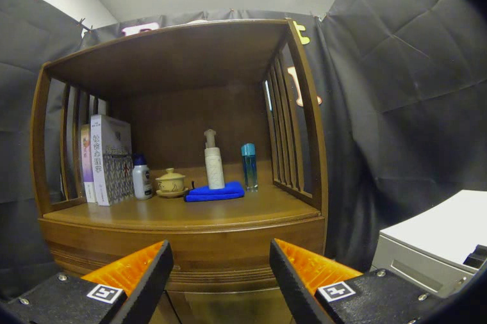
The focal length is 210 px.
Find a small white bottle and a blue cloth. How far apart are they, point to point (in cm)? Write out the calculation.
Small white bottle: pixel (211, 151), depth ≈ 57.0 cm
Blue cloth: pixel (200, 194), depth ≈ 48.0 cm
Gap across the image ≈ 12.0 cm
Depth gap = 57.0 - 48.0 = 9.0 cm
Distance = √(gap across the image² + depth gap²) = √(12.0² + 9.0²) = 15.0 cm
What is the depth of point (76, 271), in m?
0.28
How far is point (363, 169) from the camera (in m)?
0.92
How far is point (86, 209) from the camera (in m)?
0.40
